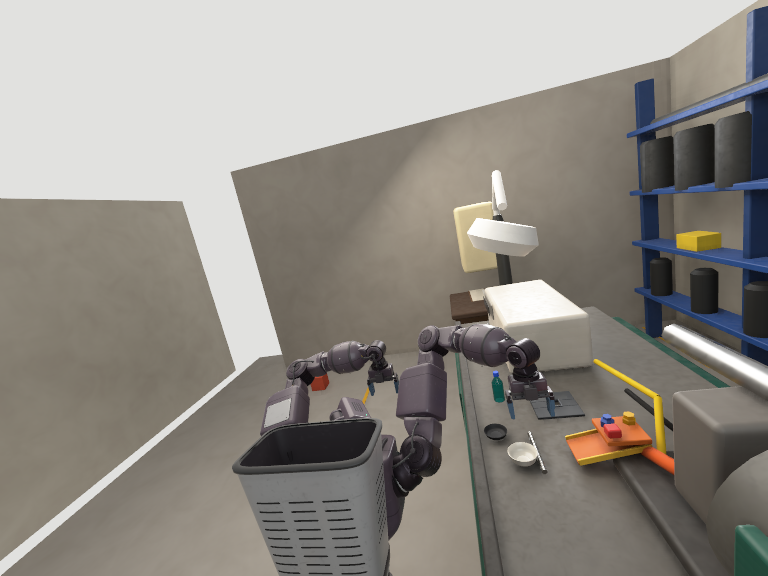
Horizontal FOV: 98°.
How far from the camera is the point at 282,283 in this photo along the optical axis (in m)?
4.974

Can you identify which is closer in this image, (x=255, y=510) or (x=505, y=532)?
(x=255, y=510)

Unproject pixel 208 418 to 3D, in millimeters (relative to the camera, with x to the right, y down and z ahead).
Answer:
(-2183, 1623, 4183)

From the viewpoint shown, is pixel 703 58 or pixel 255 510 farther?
pixel 703 58

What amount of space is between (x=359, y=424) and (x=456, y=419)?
2514 mm

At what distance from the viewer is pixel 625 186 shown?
3.968m

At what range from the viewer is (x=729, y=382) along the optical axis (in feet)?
9.534

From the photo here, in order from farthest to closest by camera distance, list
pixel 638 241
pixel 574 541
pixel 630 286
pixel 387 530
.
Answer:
pixel 630 286, pixel 638 241, pixel 574 541, pixel 387 530

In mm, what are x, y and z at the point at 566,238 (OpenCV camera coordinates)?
(2281, -619, 4205)

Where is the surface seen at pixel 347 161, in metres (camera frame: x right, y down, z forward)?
(-0.479, -1.659, 4.411)

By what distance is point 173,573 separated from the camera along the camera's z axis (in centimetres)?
220.7

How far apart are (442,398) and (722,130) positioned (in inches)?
114.61

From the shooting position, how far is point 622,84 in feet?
12.266

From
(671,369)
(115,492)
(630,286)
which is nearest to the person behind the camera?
(671,369)

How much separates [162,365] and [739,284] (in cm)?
638.4

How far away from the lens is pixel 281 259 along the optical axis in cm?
488.7

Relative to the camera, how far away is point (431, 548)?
6.632ft

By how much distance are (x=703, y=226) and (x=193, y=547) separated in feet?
17.846

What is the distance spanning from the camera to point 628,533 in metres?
0.990

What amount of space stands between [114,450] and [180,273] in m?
2.295

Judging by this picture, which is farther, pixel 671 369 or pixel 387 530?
pixel 671 369

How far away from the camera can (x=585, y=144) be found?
3932 mm

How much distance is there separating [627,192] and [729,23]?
5.190 feet
